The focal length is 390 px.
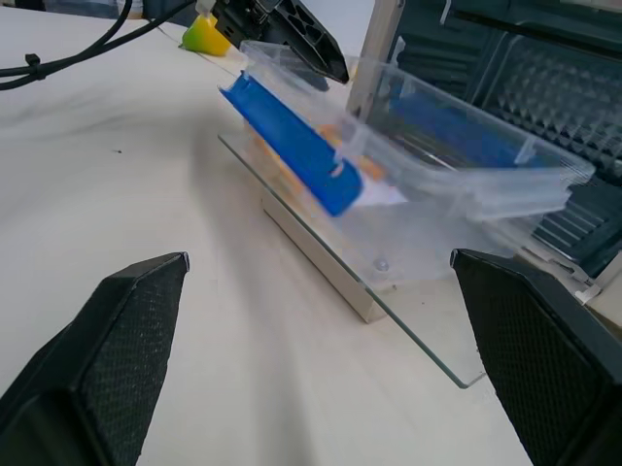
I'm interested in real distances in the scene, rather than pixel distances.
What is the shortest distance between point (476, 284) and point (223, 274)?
15.2 centimetres

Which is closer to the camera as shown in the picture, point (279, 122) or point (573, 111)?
point (279, 122)

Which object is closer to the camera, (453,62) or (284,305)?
(284,305)

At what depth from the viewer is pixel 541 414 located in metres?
0.07

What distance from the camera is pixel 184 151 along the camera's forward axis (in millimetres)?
322

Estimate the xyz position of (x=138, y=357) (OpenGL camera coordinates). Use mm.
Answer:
(-31, -23, -70)

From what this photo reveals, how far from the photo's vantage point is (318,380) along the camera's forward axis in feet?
0.56

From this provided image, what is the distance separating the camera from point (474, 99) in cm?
45.4

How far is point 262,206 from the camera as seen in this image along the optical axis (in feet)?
0.91

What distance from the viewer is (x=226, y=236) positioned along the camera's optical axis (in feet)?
0.80

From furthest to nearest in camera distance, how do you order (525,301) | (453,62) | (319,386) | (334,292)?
1. (453,62)
2. (334,292)
3. (319,386)
4. (525,301)

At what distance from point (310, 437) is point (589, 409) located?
0.375 feet

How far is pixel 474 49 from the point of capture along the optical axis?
1.444 feet

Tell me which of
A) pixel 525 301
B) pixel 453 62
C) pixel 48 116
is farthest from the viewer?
pixel 453 62

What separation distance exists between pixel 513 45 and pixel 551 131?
10.2 cm

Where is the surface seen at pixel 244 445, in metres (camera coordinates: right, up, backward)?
(-0.023, -0.079, -0.141)

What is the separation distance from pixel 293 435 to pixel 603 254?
23.8cm

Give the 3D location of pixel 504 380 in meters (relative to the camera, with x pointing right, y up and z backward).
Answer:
(0.040, -0.030, -0.076)

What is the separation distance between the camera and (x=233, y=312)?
0.19 meters

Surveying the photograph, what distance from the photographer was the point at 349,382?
0.17 metres

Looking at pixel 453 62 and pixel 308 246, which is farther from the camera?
pixel 453 62

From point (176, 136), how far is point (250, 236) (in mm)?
152

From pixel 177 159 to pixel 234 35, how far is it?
10.4 centimetres
